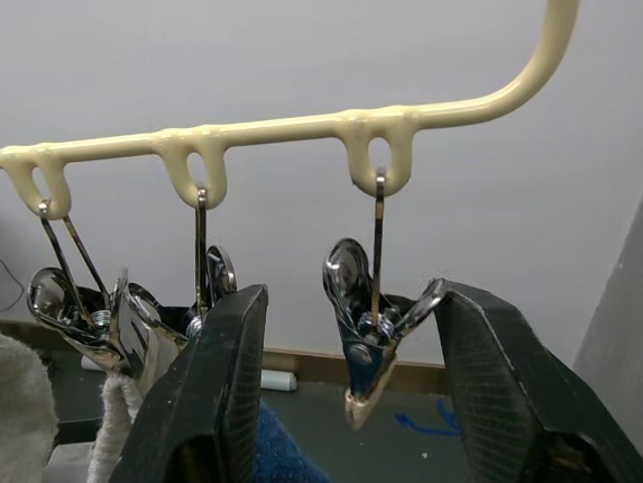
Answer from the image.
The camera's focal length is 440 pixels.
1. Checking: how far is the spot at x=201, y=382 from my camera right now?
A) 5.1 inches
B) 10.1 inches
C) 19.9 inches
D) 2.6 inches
D
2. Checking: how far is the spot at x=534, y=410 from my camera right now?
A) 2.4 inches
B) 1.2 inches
A
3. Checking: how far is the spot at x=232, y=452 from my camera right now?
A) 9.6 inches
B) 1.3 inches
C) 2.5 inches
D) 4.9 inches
C
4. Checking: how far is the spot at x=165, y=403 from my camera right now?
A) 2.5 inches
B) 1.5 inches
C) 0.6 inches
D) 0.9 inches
A
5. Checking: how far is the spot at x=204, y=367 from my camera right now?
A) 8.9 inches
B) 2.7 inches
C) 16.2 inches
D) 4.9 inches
B
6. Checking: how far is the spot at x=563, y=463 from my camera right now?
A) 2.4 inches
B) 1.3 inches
A
